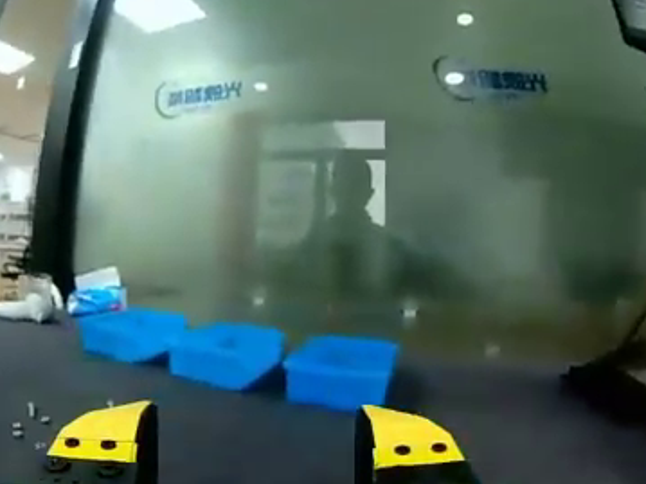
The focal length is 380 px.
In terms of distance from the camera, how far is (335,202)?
717 mm

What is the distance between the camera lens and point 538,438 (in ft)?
1.001

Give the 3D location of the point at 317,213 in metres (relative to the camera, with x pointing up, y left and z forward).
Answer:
(0.055, 0.010, 0.726)

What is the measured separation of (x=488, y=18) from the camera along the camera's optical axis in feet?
2.109

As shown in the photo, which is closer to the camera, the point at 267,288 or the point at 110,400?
the point at 110,400

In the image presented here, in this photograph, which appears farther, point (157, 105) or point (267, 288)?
point (157, 105)

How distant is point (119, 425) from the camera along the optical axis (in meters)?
0.081

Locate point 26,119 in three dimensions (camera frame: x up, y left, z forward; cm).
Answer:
(48.1, 113.7, 109.4)

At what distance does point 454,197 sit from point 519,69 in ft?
0.990

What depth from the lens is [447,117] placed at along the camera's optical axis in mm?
671

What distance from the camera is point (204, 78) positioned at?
0.795 metres

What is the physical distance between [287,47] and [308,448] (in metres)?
0.752

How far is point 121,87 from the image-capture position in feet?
2.828

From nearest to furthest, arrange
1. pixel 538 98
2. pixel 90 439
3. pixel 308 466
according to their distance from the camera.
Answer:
pixel 90 439 < pixel 308 466 < pixel 538 98

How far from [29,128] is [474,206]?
1497 millimetres

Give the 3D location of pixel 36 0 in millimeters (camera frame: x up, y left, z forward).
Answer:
(1116, 1250, 1101)

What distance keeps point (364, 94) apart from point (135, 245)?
2.032ft

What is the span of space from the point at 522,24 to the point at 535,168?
310mm

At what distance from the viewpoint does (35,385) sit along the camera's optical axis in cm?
32.3

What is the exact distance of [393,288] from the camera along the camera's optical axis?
0.689 metres

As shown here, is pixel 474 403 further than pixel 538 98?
No

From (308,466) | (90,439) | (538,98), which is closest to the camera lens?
(90,439)

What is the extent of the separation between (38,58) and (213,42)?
94.1cm
